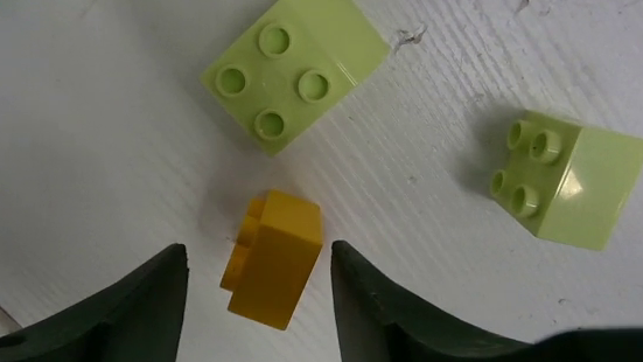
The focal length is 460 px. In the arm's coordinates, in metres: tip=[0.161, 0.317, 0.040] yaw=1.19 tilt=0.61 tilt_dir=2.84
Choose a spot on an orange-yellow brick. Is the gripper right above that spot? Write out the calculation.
Orange-yellow brick: pixel (279, 241)
Where the gripper would land: (259, 251)
Error right in the image ≈ 0.008 m
Error up in the image ≈ 0.010 m
Image right, in the arm's axes = (cos(yaw), sin(yaw)) = (cos(1.19), sin(1.19)) = (0.372, 0.928)
Image up, in the arm's axes = (-sin(yaw), cos(yaw)) = (-0.928, 0.372)
Move = error right * image right + error up * image up = 0.008 * (0.372, 0.928) + 0.010 * (-0.928, 0.372) = (-0.006, 0.011) m
Target = tip + move = (0.161, 0.317) + (-0.006, 0.011) = (0.155, 0.328) m
Length of the move = sqrt((-0.006)^2 + 0.011^2) = 0.013 m
Lined up (within 0.02 m)? 0.013 < 0.02, so yes
